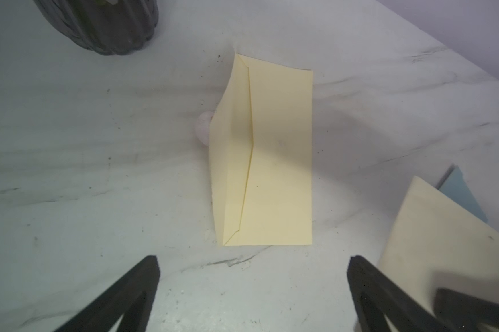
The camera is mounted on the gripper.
In this picture, the flower vase is positioned, with respect to the cream envelope, to the left.
For the flower vase versus the cream envelope in the camera frame, the vertical direction is up.
the depth move for the flower vase to reach the cream envelope, relative to the camera, is farther
